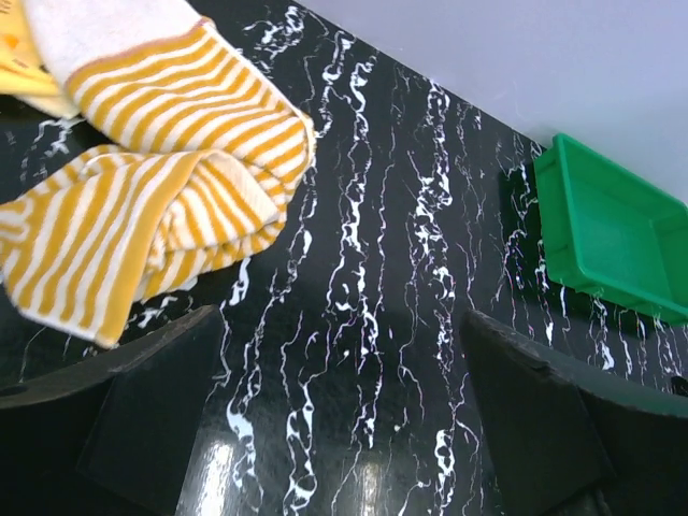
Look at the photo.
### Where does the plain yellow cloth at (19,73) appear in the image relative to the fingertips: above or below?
above

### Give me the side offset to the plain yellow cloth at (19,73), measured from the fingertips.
265 mm left

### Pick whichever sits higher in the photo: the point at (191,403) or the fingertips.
the fingertips

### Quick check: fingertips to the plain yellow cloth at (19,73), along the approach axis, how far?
252 mm

